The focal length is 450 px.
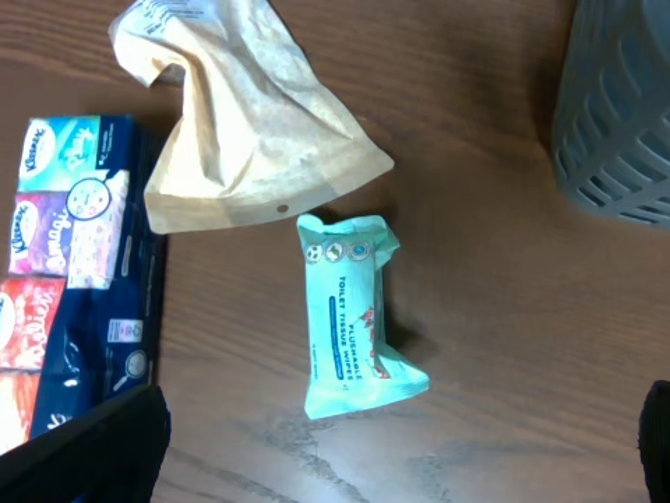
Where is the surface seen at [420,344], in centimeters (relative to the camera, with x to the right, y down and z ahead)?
(5.8, 6.3, 30.2)

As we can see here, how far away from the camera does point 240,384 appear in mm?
317

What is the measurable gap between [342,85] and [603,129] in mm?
202

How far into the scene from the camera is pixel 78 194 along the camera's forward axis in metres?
0.293

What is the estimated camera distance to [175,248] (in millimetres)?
339

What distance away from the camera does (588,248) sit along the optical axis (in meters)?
0.294

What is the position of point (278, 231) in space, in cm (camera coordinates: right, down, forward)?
(-3.9, -1.4, 32.9)

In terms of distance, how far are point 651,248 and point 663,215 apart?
0.176 ft

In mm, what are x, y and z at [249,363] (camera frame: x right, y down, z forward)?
(-58, 77, 318)

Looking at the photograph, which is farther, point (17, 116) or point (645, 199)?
point (17, 116)

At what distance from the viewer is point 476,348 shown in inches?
11.65

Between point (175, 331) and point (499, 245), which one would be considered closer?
point (499, 245)

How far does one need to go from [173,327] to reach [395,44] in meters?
0.263

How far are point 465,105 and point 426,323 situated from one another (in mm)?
160

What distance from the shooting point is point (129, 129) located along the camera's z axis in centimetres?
30.0

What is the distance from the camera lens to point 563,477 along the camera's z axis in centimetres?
27.5

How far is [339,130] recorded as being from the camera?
32.8cm

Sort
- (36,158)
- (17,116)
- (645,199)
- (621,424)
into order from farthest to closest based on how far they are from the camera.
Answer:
1. (17,116)
2. (36,158)
3. (621,424)
4. (645,199)

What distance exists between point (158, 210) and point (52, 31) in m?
0.226

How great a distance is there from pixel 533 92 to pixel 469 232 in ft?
0.375

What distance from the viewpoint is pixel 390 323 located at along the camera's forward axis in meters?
0.307

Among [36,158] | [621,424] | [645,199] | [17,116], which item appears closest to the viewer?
[645,199]
